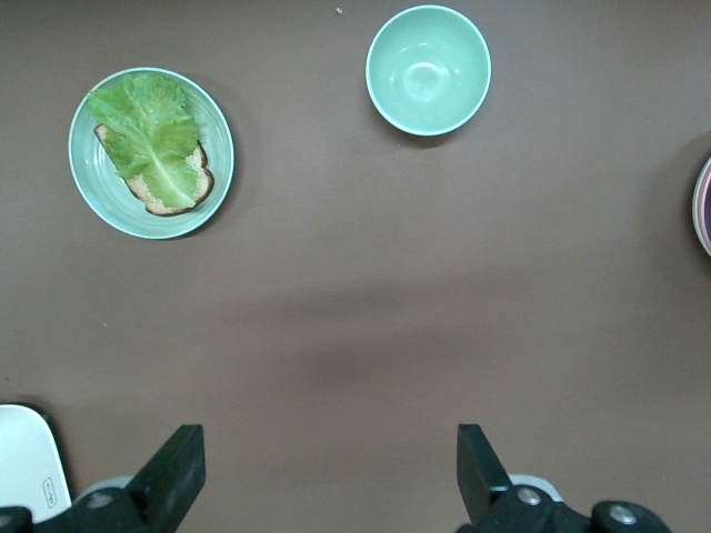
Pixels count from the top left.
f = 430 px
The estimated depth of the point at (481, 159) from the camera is 52 cm.
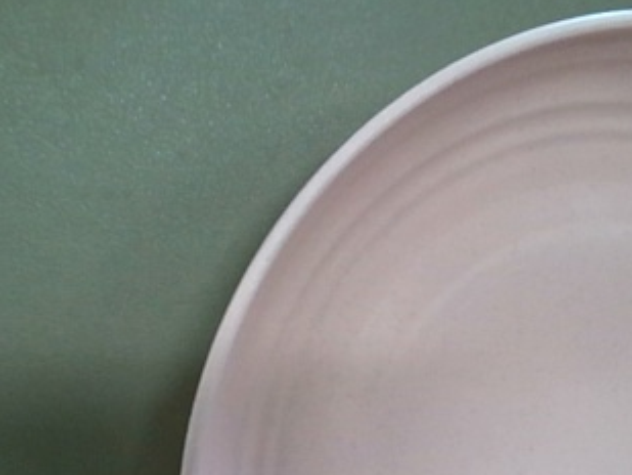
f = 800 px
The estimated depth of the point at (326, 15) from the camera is 17 cm.
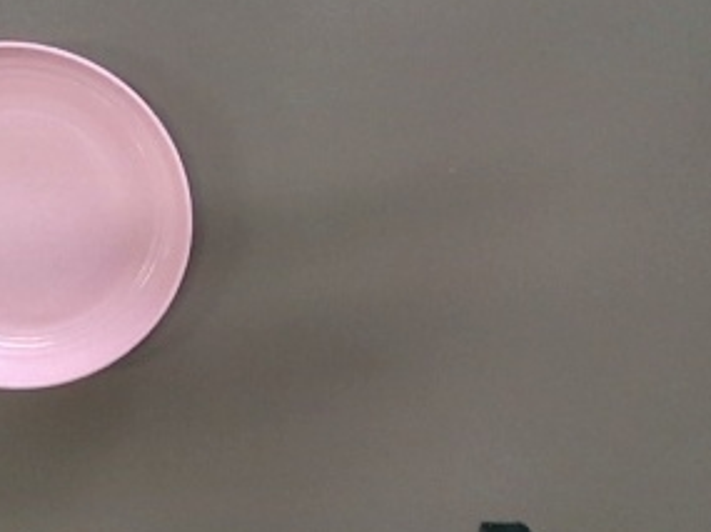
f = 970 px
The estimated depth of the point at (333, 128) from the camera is 56 cm.
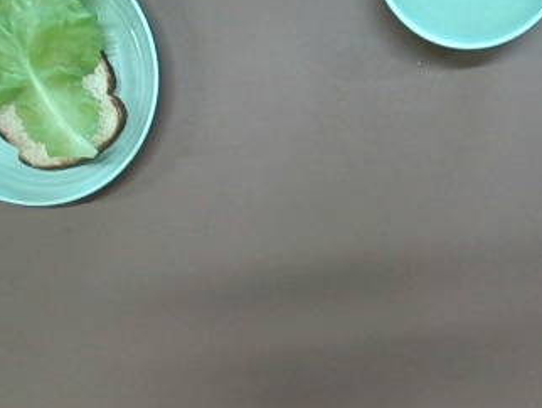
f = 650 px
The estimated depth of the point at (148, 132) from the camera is 53 cm.
